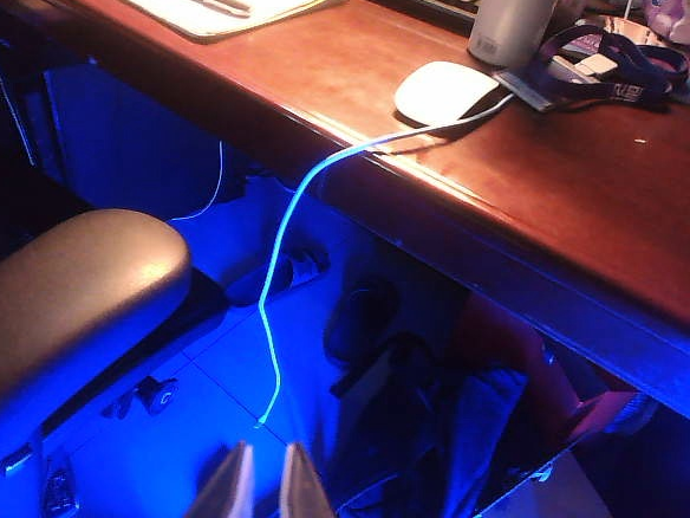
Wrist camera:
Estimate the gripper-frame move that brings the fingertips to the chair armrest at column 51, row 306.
14.5 cm left; 10.3 cm down; 18.1 cm forward
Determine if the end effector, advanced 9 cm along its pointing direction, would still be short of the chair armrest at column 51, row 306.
yes
